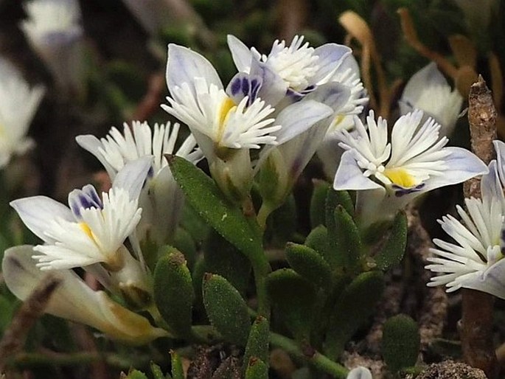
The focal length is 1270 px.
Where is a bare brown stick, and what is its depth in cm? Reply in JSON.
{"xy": [471, 297], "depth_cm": 13.1}
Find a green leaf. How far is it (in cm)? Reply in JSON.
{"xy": [215, 206], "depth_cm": 12.8}
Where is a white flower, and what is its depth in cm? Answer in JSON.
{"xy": [228, 116], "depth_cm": 12.3}
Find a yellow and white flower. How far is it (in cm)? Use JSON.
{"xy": [398, 164], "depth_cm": 12.5}
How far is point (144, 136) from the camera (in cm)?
13.6
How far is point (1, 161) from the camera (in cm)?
17.3
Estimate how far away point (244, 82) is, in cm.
12.5
